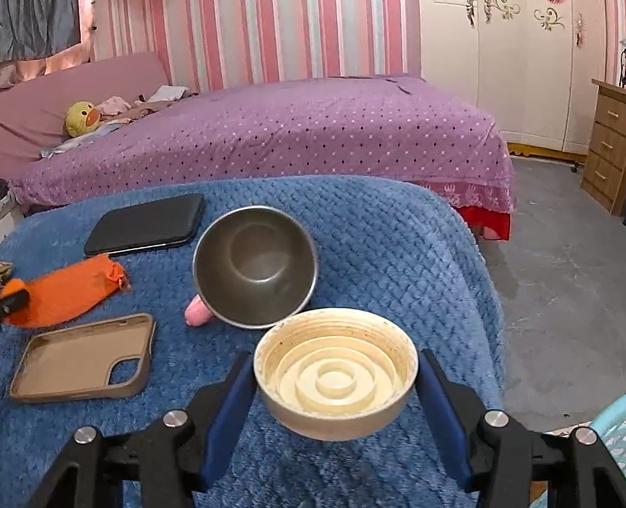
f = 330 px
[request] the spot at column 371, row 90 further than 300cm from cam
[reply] no
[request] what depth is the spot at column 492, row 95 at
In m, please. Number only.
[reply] 1.826
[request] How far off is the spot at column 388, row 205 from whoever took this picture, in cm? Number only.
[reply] 30.9
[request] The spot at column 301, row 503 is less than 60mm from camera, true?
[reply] no
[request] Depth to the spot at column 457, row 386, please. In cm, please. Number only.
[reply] 8.4
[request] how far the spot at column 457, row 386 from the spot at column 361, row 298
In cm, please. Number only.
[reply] 13.4
